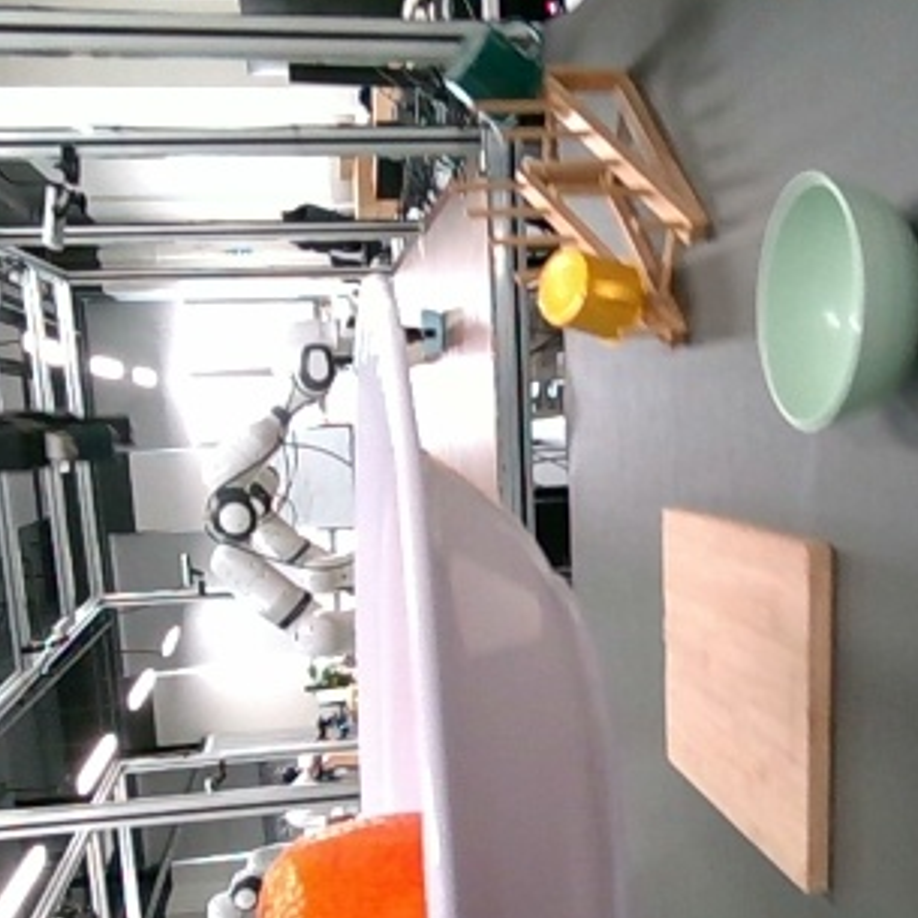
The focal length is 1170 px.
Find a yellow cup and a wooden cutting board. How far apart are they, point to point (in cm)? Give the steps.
Yellow cup: pixel (585, 290), depth: about 99.6 cm
Wooden cutting board: pixel (744, 591), depth: about 87.6 cm
Difference across the image: about 28.5 cm
Depth difference = 99.6 - 87.6 = 12.0 cm
Total distance = sqrt(difference across the image^2 + depth difference^2) = sqrt(28.5^2 + 12.0^2) = 30.9 cm
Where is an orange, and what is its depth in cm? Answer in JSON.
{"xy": [344, 901], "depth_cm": 19.2}
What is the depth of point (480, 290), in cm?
210.0
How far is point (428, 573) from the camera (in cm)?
16.2
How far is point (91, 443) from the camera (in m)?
0.745
